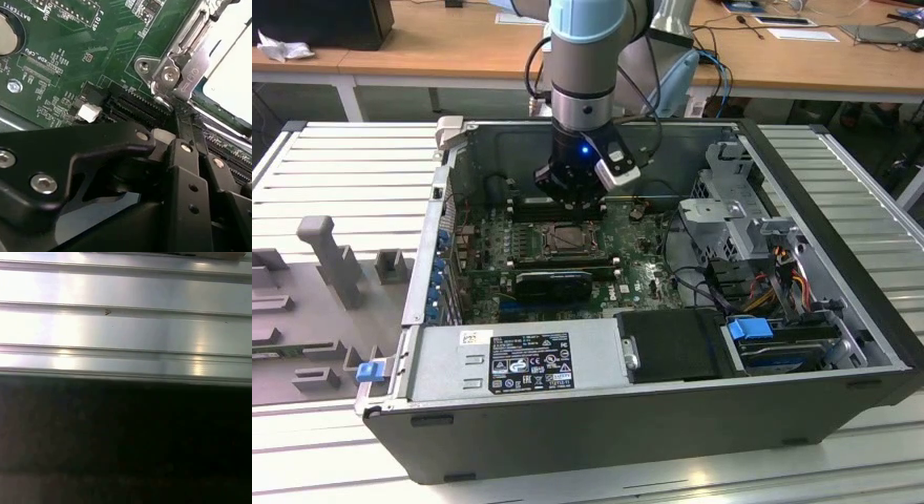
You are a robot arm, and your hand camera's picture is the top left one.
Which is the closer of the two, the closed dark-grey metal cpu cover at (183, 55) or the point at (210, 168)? The point at (210, 168) is closer to the camera.
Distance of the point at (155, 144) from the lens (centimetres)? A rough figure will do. 11 centimetres.
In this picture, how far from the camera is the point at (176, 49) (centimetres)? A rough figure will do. It's about 13 centimetres away.
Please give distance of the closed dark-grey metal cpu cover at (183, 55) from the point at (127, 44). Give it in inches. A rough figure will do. It comes to 1 inch.
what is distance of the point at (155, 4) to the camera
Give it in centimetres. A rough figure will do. 13 centimetres from the camera.
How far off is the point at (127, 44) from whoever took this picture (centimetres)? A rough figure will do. The depth is 14 centimetres.
